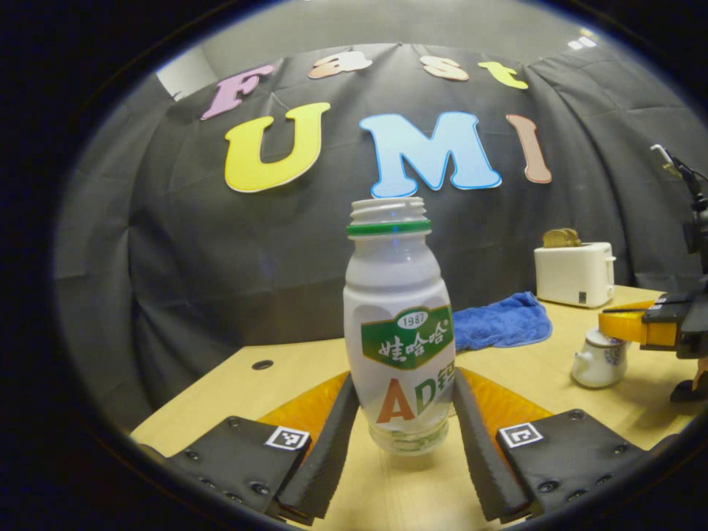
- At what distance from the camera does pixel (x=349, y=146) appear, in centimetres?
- I'd say 52.8 centimetres.
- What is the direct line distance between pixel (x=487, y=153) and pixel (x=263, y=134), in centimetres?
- The distance is about 64.4 centimetres.
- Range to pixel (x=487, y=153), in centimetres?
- Maybe 50.0 centimetres.
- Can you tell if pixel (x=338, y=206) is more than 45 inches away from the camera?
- No.
